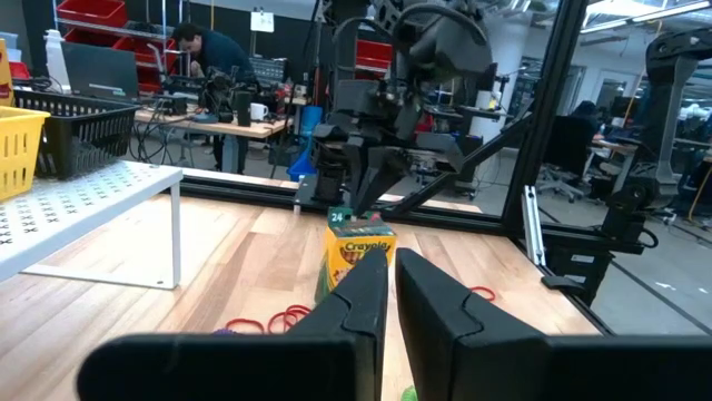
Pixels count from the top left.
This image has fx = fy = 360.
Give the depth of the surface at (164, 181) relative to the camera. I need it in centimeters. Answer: It's about 33.6 cm away.
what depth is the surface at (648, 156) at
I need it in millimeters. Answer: Its depth is about 684 mm.
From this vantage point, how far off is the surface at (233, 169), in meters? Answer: It's roughly 2.290 m from the lens.
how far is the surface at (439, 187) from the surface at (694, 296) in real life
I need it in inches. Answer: Somewhere around 111.6 in.
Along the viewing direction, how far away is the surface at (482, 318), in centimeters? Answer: I'd estimate 6.4 cm.
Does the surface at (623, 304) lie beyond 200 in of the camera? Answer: nope
